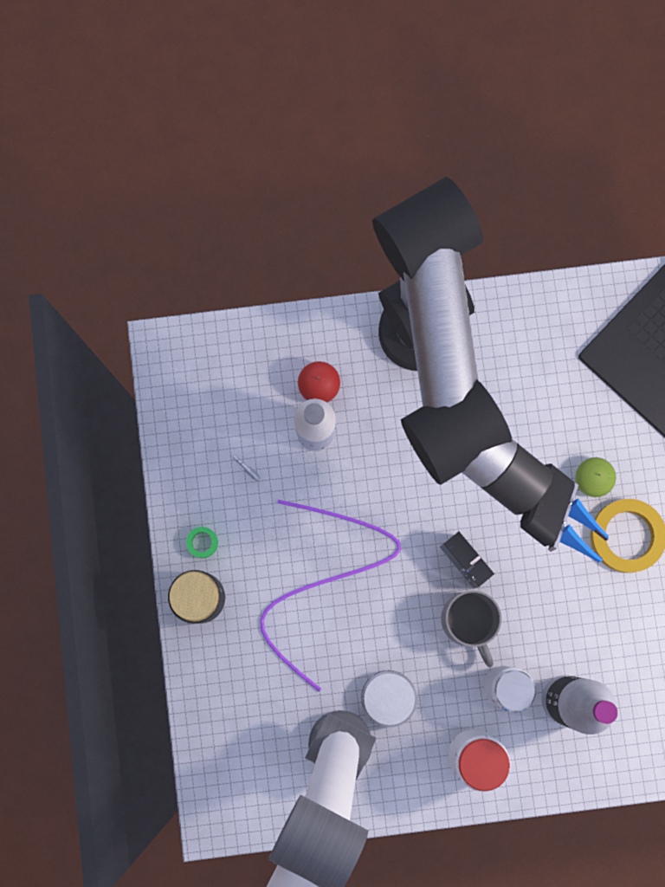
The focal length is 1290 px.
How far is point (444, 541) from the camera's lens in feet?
6.680

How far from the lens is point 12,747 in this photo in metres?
2.785

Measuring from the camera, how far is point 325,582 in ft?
6.633

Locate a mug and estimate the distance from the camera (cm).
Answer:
(472,621), 201.5 cm

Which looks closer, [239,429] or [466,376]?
[466,376]

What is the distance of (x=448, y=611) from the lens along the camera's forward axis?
2.017 meters

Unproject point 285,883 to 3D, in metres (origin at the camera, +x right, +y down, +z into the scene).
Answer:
(-0.049, 0.460, 1.352)

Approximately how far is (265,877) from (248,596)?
99.4 centimetres

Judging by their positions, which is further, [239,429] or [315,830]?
[239,429]

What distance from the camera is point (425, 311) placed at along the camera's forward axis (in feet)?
5.280

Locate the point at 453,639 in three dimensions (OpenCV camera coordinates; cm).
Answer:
(18.4, 29.9, 196.7)

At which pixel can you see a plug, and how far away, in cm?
(248, 469), 204.1 cm

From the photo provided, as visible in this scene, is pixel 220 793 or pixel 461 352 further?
pixel 220 793

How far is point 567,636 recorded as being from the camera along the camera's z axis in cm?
201.5

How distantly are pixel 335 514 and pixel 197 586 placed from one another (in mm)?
254

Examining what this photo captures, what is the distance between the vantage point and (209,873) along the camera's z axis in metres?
2.747

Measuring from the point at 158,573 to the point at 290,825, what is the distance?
2.532 ft

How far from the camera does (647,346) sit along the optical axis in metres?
2.067

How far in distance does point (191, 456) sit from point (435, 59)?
4.580ft
